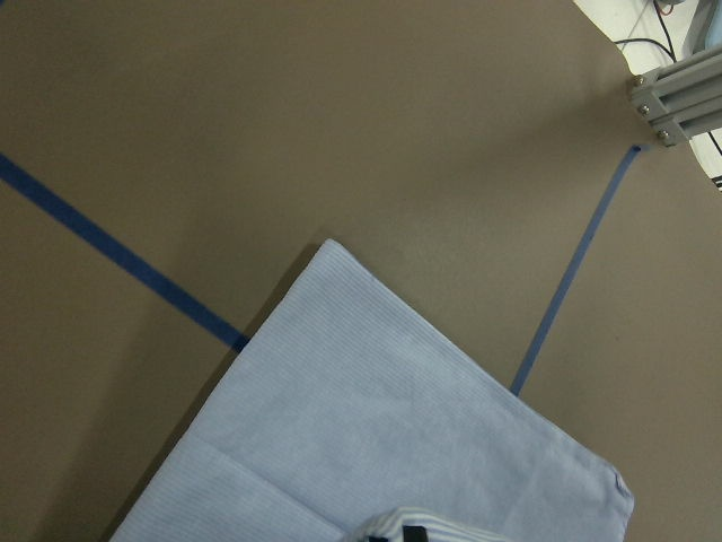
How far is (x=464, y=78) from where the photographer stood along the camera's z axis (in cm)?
39.7

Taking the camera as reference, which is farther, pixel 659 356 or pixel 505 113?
pixel 659 356

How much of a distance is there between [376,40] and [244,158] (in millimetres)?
133

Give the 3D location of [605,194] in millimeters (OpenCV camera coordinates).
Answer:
(211, -69, 455)

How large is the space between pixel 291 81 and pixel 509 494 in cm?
32.1

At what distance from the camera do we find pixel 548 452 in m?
0.397

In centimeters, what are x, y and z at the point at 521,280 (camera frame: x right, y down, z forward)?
(12.3, 0.5, 40.3)

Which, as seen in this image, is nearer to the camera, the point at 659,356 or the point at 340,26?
the point at 340,26

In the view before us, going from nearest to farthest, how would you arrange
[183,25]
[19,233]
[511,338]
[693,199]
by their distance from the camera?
1. [19,233]
2. [183,25]
3. [511,338]
4. [693,199]

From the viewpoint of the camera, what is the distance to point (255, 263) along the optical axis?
0.313 m

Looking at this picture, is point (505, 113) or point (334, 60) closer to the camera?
point (334, 60)

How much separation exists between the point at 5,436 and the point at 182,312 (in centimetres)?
10.0

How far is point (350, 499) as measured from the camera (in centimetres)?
32.4

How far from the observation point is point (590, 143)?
0.452 meters

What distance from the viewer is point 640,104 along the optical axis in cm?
47.0

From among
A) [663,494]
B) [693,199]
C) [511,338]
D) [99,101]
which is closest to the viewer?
[99,101]

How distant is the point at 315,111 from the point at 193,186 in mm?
95

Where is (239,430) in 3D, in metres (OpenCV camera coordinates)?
(-0.069, 0.089, 0.298)

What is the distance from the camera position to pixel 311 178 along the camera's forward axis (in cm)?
33.4

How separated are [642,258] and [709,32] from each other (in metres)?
0.441

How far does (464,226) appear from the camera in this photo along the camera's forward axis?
0.384 meters

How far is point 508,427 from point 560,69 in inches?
11.74

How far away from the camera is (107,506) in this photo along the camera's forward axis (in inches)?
10.49
